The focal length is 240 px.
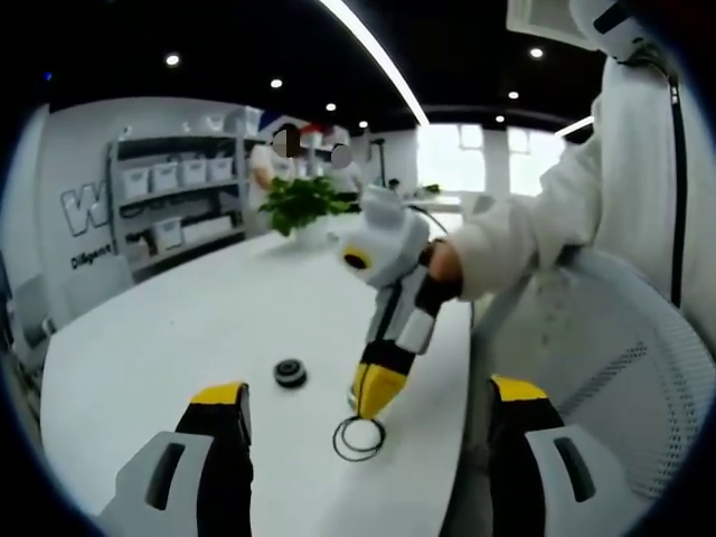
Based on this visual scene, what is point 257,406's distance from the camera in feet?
0.759

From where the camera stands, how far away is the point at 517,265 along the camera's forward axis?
0.218 meters

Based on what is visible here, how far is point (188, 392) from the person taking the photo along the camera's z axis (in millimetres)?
235

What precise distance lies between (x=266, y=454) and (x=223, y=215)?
10.270ft

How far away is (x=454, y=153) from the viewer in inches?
178.17

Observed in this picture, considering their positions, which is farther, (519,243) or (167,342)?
(167,342)

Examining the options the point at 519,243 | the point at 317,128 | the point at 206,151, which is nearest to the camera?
the point at 519,243

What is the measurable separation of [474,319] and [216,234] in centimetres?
267.5

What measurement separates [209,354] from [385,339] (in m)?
0.316

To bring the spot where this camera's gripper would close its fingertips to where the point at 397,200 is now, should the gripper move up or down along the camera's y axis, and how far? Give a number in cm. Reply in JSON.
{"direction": "up", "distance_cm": 12.2}

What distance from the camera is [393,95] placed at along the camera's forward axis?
3.664 metres

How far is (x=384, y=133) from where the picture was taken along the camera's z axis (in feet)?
16.254

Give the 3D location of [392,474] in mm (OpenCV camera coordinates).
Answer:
(25, 178, 154)

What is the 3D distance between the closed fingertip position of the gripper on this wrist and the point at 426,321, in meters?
0.077

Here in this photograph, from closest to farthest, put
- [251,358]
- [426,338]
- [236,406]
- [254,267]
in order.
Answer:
[236,406] < [426,338] < [251,358] < [254,267]

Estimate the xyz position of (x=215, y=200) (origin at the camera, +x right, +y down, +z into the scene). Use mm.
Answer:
(-1888, -933, 2490)

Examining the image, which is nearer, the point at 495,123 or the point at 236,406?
the point at 236,406

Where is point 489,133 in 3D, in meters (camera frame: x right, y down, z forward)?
(2.781, -3.126, 4.074)

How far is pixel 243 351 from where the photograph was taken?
0.333 m

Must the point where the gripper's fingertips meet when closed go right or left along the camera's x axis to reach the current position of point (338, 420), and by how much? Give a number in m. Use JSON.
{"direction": "left", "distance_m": 0.031}

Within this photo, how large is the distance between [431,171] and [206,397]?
553.0 cm

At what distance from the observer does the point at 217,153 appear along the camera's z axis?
7.481 feet

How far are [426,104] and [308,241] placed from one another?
174.37 inches

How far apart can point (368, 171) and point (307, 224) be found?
4732mm

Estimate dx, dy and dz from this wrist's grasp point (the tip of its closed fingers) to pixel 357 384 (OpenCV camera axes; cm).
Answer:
(-1.0, 4.0, 8.1)

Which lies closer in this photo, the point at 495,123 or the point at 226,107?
the point at 226,107

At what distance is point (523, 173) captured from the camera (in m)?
4.040
